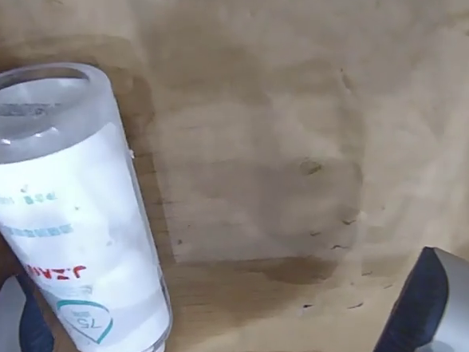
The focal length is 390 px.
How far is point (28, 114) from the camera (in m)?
0.098
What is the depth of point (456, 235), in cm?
15.2
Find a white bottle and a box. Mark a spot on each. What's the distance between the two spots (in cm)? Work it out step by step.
White bottle: at (56, 216), depth ≈ 10.2 cm
Box: at (375, 16), depth ≈ 10.0 cm
Offset across the image ≈ 10.1 cm
Depth offset = 10.2 - 10.0 = 0.2 cm
Total distance = sqrt(offset across the image^2 + depth offset^2) = sqrt(10.1^2 + 0.2^2) = 10.1 cm
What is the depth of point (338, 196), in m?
0.142
